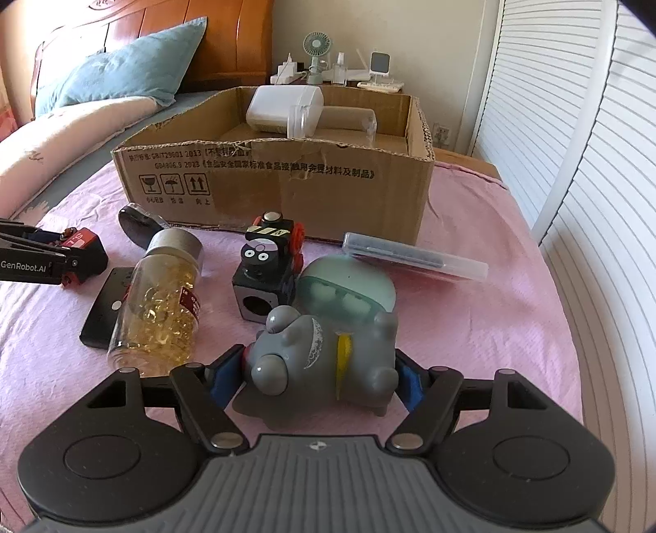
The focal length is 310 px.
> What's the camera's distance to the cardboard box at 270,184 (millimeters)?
approx. 195 millimeters
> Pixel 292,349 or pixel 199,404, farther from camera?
pixel 292,349
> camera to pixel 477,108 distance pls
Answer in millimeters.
approx. 972 millimeters
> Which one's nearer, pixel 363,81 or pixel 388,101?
pixel 388,101
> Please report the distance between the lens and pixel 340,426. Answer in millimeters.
approx. 137 millimeters
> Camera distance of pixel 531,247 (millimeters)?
approx. 241 millimeters
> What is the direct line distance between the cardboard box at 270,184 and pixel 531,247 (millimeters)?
approx. 243 millimeters
